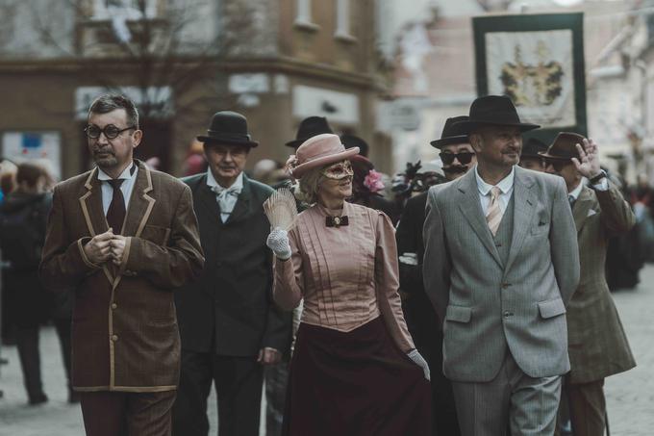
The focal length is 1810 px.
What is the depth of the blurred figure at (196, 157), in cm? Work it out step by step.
Edges: (195, 138), (191, 175)
Actual size ~ 35.4 cm
Size in the image = sqrt((195 - 191)**2 + (175 - 138)**2) = 37 px
Depth = focal length * actual size / size in the image = 1810 * 35.4 / 37 = 1731.7 cm
